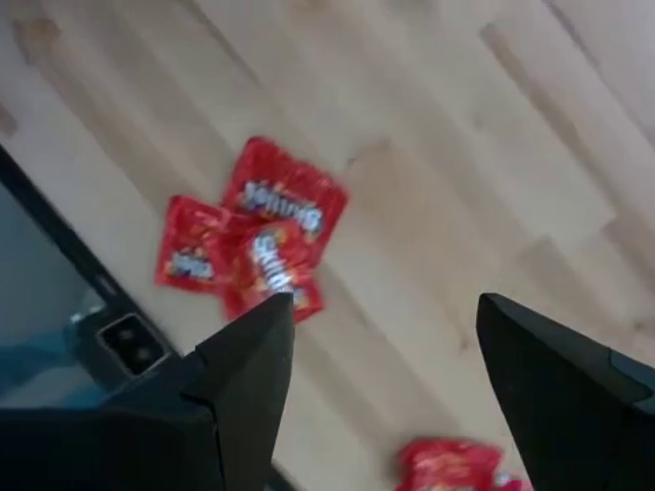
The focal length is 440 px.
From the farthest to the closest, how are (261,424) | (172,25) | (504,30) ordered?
(172,25)
(504,30)
(261,424)

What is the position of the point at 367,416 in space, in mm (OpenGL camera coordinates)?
(31, -132, -340)

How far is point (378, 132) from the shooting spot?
0.304 meters

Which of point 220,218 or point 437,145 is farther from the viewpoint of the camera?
point 220,218

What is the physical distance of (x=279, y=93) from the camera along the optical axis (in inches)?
12.28

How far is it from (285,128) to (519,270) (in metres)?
0.192

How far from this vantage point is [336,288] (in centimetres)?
32.7

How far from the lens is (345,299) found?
0.327 meters

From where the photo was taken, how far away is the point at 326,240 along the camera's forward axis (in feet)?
1.049

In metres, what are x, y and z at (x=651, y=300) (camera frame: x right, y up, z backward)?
(0.224, -0.038, -0.290)

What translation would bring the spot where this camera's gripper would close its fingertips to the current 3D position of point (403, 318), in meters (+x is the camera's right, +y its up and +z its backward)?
(0.038, -0.035, -0.214)

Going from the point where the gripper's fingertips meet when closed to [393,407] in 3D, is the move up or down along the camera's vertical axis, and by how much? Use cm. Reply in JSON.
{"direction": "down", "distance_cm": 10.5}

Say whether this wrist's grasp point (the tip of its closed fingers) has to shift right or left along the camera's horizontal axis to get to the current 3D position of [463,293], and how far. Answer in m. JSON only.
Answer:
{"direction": "right", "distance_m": 0.080}

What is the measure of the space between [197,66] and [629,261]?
1.084ft

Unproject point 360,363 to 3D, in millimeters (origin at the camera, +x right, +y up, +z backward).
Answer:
(26, -89, -334)

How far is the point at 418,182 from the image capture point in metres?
0.305

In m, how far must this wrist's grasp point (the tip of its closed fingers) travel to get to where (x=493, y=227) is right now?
0.218

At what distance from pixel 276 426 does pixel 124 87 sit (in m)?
0.315

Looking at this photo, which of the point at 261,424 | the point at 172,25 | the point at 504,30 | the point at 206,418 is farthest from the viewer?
the point at 172,25

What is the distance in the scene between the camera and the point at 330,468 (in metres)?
0.352

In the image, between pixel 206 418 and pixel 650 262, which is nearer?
pixel 206 418

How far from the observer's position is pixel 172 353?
1.151 feet

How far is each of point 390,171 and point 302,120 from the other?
72 millimetres

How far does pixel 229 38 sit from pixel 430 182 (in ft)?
0.563

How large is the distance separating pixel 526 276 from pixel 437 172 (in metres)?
0.096

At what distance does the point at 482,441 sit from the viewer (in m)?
0.327

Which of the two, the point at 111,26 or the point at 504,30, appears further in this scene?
the point at 111,26
